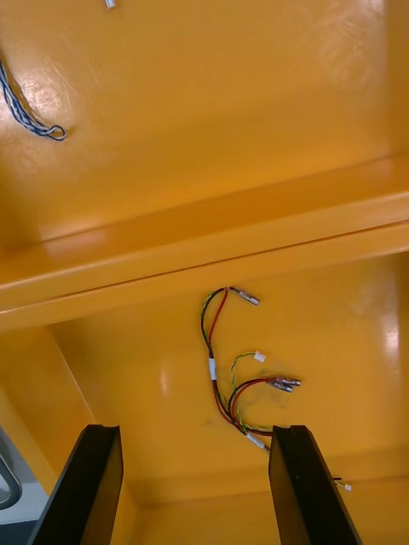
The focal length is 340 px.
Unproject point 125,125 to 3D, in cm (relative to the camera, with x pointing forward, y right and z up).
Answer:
(20.8, -4.4, 9.1)

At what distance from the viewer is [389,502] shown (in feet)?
1.01

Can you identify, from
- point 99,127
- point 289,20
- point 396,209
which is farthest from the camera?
point 99,127

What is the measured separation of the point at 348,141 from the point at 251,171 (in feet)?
0.20

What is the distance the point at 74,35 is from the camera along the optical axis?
18.9 cm

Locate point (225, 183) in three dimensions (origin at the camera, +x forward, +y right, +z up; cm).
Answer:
(21.9, 1.8, 5.8)

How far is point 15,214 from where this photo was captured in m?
0.23

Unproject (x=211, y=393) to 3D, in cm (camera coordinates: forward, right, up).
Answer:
(28.9, 1.2, -10.5)

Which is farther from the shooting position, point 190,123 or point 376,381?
point 376,381

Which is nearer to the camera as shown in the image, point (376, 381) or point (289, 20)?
point (289, 20)

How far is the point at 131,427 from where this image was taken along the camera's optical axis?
31.1 centimetres

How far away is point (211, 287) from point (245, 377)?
0.435 feet

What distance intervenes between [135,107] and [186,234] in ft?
0.29

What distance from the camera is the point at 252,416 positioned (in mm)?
298

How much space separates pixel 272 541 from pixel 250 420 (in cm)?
11.5

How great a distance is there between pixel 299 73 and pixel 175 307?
0.17 m

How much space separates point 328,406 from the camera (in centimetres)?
29.0

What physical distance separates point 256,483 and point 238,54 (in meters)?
0.37

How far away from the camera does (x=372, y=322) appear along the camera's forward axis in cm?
25.6

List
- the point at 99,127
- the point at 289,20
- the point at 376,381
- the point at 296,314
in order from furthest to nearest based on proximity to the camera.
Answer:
1. the point at 376,381
2. the point at 296,314
3. the point at 99,127
4. the point at 289,20

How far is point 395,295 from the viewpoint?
0.25 metres

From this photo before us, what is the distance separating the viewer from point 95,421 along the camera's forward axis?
31.0 centimetres
